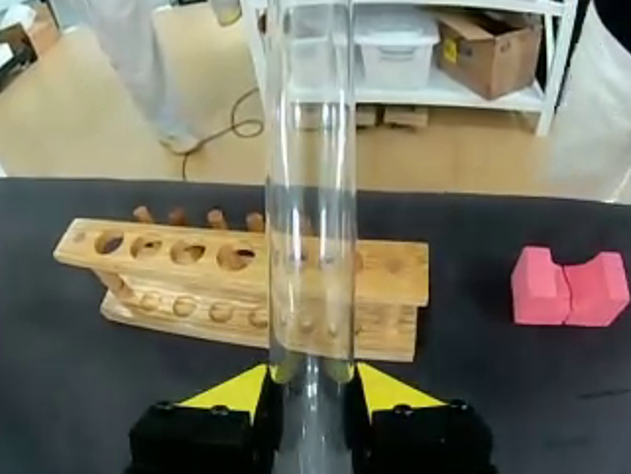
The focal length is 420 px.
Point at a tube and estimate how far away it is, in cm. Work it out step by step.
Position in the image: (307, 10)
Edge pixels: (270, 255), (354, 255)
Size in pixels = 354 − 270 = 84 px
True size ≈ 2.1 cm
Depth = focal length × true size ÷ size in pixels = 420 × 2.1 ÷ 84 = 10.5 cm
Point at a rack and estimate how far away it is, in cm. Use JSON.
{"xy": [449, 95], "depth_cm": 148.8}
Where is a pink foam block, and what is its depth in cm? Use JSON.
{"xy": [596, 282], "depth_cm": 24.6}
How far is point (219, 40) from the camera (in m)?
2.44
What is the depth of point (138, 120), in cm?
192.4
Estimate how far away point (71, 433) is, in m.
0.23
